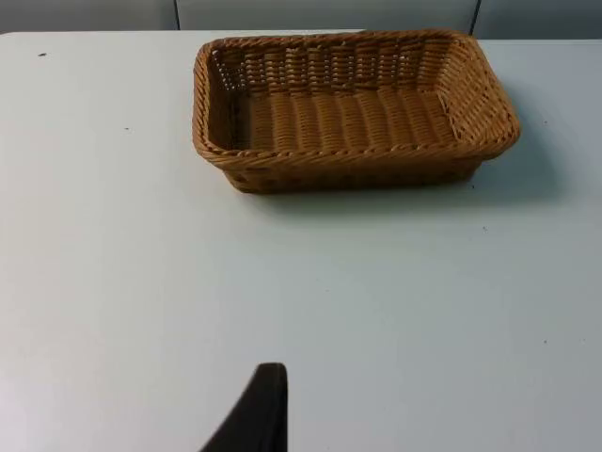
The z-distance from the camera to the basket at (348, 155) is 49.5 cm.
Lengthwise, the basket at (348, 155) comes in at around 29.7 cm.
